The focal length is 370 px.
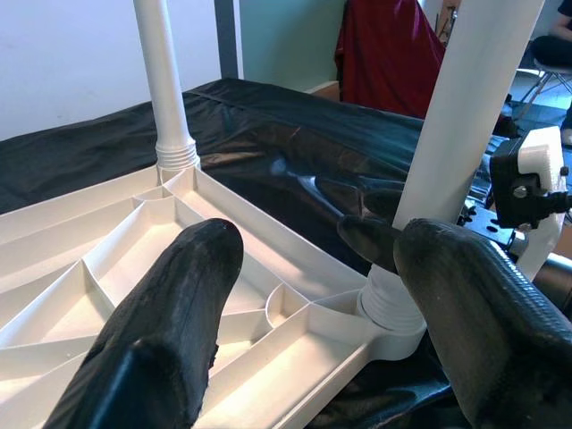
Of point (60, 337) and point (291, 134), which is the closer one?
point (60, 337)

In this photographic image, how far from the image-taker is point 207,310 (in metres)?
0.076

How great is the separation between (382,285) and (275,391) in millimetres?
98

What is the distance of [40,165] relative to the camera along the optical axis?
0.488 m

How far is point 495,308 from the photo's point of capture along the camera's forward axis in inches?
2.46

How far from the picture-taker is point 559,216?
196mm

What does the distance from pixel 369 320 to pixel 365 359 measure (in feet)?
0.090

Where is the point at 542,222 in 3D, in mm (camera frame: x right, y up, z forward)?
(136, -4, 194)

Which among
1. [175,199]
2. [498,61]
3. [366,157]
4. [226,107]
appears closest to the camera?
[498,61]

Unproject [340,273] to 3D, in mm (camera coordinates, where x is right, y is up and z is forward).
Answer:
(42, -49, 300)

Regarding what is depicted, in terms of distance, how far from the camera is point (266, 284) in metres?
0.294

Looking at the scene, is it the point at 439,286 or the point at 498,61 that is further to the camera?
the point at 498,61

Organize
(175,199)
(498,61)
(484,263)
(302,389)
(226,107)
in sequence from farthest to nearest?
(226,107)
(175,199)
(302,389)
(498,61)
(484,263)

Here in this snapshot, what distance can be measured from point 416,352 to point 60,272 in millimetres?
300

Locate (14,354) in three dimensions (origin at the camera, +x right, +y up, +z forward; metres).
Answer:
(-0.182, -0.092, 0.239)

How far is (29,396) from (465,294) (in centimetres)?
25.3

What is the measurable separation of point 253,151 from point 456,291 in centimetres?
49.2

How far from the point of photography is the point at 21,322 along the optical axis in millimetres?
257

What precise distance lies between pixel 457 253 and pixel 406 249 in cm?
2.3

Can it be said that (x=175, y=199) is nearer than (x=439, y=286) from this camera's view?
No

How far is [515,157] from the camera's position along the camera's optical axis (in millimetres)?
183

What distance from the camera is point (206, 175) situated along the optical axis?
42.4cm

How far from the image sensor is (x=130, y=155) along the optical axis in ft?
1.690
